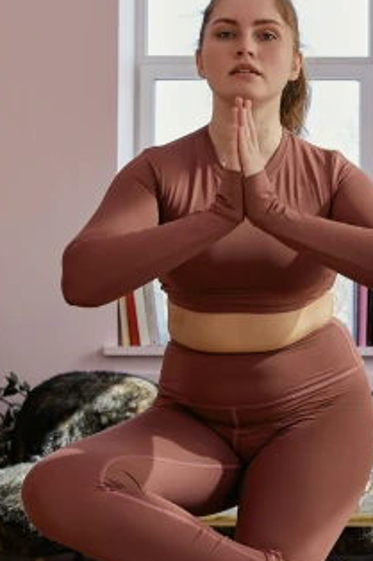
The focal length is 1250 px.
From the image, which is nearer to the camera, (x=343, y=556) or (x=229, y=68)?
(x=229, y=68)

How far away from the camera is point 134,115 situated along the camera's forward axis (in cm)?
612

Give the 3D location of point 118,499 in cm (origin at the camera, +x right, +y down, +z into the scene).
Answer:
(-10, 32, 183)

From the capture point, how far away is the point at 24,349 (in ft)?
18.8

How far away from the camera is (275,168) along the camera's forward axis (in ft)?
6.95

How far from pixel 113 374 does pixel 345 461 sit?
333cm

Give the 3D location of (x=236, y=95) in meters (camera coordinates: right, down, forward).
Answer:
(0.08, -0.31, 2.10)

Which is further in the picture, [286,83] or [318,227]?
[286,83]

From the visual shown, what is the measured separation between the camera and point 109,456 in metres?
1.89

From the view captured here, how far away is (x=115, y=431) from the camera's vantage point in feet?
6.62

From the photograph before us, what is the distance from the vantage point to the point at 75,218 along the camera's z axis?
18.9 ft

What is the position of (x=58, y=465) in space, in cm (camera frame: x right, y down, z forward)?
(-19, 28, 189)

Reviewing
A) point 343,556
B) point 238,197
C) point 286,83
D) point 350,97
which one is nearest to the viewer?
point 238,197

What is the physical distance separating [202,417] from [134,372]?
11.9 ft

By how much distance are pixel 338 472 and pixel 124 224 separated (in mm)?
523

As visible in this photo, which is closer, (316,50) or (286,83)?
(286,83)

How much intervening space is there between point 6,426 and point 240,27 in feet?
11.7

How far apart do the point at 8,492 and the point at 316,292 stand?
2.65 m

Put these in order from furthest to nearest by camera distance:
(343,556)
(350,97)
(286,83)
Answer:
(350,97), (343,556), (286,83)

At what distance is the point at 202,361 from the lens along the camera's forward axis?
6.82 ft

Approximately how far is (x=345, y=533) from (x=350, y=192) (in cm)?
249

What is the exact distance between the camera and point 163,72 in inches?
241

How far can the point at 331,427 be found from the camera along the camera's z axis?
6.56 feet
